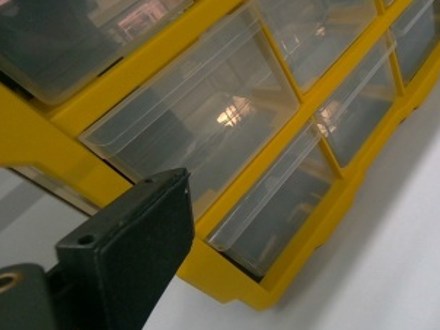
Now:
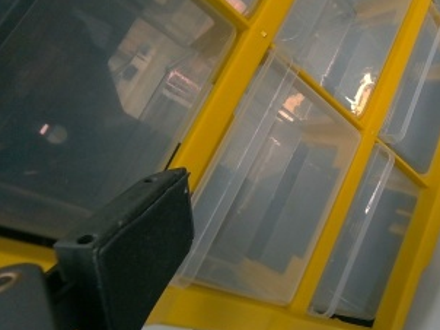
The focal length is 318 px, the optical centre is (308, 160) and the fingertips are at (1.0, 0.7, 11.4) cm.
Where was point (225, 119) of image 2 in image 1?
[179, 47]
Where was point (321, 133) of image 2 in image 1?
[267, 98]
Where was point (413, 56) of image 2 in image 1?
[361, 63]
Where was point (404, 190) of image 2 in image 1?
[322, 177]
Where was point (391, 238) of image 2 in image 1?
[298, 214]
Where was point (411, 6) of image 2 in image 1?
[371, 24]
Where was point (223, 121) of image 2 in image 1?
[177, 49]
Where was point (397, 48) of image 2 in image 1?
[350, 52]
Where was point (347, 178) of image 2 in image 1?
[276, 137]
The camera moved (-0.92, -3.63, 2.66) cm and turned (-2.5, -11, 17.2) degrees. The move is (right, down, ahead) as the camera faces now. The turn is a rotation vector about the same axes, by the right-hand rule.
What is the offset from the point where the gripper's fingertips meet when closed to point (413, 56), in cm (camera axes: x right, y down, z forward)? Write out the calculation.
Same point in image 1: (361, 63)
Lens distortion: small
With the camera's turn undone = (361, 63) rotated by (2.5, 11, -17.2) degrees = (391, 22)
Shift in y = 22 − 56 = -34 px
Pixels from centre = 22 − 160 = -138 px
Depth = (focal length × move down − pixels from centre × move ahead) / shift = (318 × (-3.63) − (-138) × 2.66) / (-34) = (-1154.34 − (-367.08)) / (-34) = -787.26 / (-34) = 23.2 cm
Right of the camera = (x − centre x) × depth / focal length = (413 − 308) × 23.2 / 318 = 7.7 cm
Down from the camera = (y − centre y) × depth / focal length = (56 − 160) × 23.2 / 318 = -7.6 cm
Offset = (right, down, depth) − fingertips = (7.7, -7.6, 23.2) − (1.0, 0.7, 11.4) = (6.7, -8.3, 11.8) cm
Between the fingers? no
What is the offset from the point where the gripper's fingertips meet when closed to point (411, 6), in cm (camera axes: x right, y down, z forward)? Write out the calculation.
Same point in image 1: (371, 24)
Lens distortion: small
With the camera's turn undone = (371, 24) rotated by (2.5, 11, -17.2) degrees = (389, -22)
Shift in y = -22 − 6 = -28 px
Pixels from centre = -22 − 160 = -182 px
Depth = (focal length × move down − pixels from centre × move ahead) / shift = (318 × (-3.63) − (-182) × 2.66) / (-28) = (-1154.34 − (-484.12)) / (-28) = -670.22 / (-28) = 23.9 cm
Right of the camera ≈ 7.8 cm
Down from the camera ≈ -11.7 cm
Offset = (right, down, depth) − fingertips = (7.8, -11.7, 23.9) − (1.0, 0.7, 11.4) = (6.8, -12.4, 12.5) cm
Between the fingers? no
